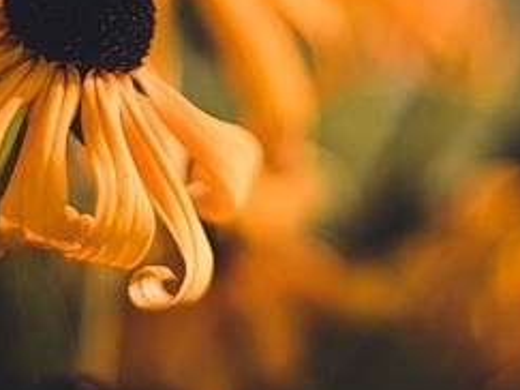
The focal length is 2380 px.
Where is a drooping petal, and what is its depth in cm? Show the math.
Pixel: (167, 215)
Edges: (131, 82), (182, 301)
Apparent size = sqrt((182 - 131)^2 + (301 - 82)^2) = 225 px
True size: about 2.4 cm
Depth = focal length * true size / apparent size = 2380 * 2.4 / 225 = 25.4 cm
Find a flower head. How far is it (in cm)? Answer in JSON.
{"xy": [39, 114], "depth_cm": 25.6}
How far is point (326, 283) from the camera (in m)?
0.38
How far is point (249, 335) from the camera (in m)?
0.37
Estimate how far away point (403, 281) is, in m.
0.39
